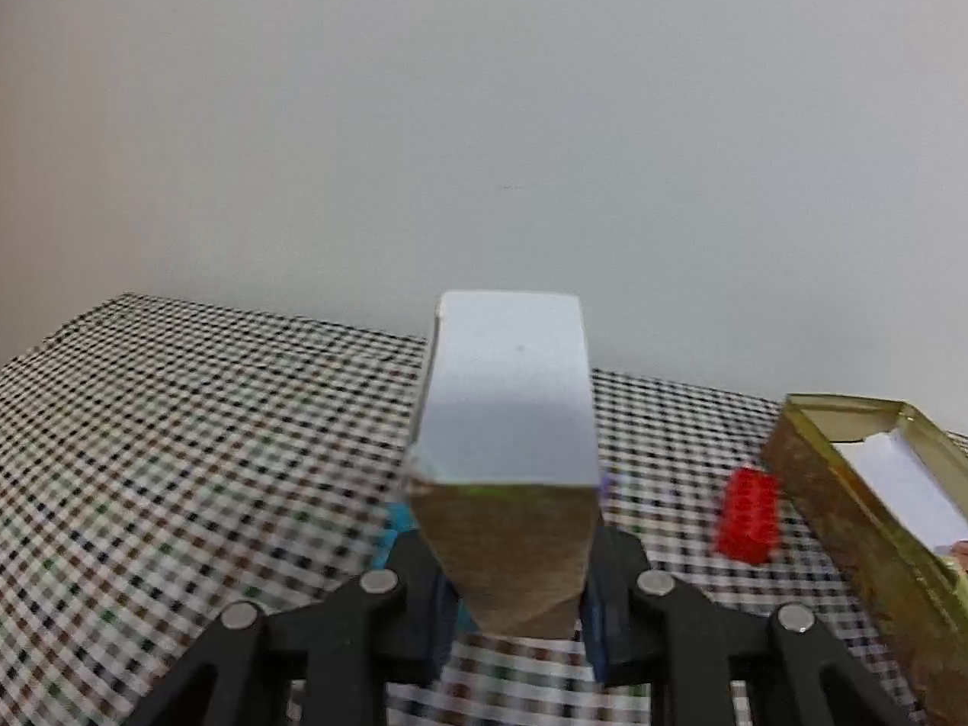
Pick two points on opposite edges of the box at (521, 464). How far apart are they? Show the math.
Real span ≈ 2.6 cm
Edges: (406, 462), (599, 466)
Span in pixels = sqrt((599 - 406)^2 + (466 - 462)^2) = 193 px
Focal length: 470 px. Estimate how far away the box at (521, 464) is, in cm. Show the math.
Depth = focal length * real span / span in pixels = 470 * 2.6 / 193 = 6.3 cm
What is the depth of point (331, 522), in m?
0.217
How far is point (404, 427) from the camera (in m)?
0.300
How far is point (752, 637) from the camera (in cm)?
6.8
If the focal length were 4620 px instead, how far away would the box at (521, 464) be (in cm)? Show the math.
Depth = focal length * real span / span in pixels = 4620 * 2.6 / 193 = 62.2 cm
